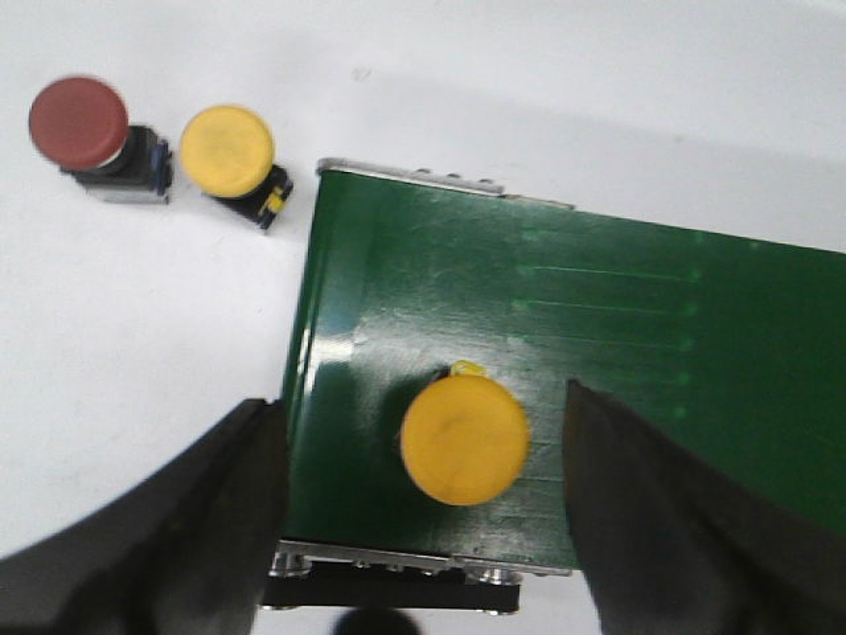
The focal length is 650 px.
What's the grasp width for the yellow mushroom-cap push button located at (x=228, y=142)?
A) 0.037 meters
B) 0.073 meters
A)
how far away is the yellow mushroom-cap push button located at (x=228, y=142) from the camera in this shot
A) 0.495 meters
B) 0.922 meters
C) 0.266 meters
C)
